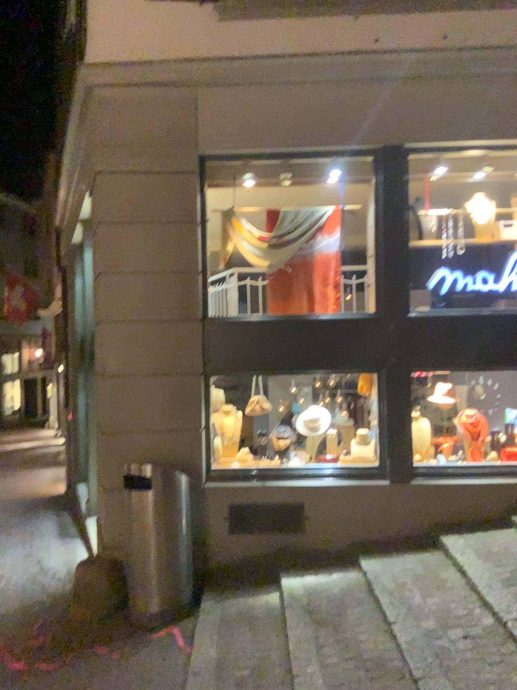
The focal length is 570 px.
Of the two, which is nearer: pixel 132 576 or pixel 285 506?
pixel 132 576

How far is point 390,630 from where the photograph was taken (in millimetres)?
3451

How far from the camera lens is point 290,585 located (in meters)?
4.32

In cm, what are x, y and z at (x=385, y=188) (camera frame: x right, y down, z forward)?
(109, -127, 490)

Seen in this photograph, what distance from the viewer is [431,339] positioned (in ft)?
16.2

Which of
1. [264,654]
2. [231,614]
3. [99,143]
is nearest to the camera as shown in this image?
[264,654]

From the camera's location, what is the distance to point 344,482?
190 inches

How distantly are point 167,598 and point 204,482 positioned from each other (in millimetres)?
941

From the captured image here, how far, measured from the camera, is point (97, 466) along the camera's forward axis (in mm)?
4812

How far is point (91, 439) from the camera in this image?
191 inches

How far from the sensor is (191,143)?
4832 mm

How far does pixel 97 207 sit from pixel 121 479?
2.24 metres

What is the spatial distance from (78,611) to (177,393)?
6.01 ft

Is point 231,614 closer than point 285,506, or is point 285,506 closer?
point 231,614

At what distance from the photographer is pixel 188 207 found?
4832 mm

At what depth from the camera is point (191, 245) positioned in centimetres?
484

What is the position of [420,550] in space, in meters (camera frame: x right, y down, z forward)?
(1.35, 1.76, 4.73)

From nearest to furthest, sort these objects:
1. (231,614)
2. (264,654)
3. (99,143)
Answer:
(264,654) < (231,614) < (99,143)

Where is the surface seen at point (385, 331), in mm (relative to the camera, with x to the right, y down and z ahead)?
(1098, -51, 4914)

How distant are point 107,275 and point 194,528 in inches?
88.9

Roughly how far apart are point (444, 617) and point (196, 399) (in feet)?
8.02

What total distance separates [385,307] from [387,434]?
3.56ft

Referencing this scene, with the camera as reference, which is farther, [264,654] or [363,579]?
[363,579]
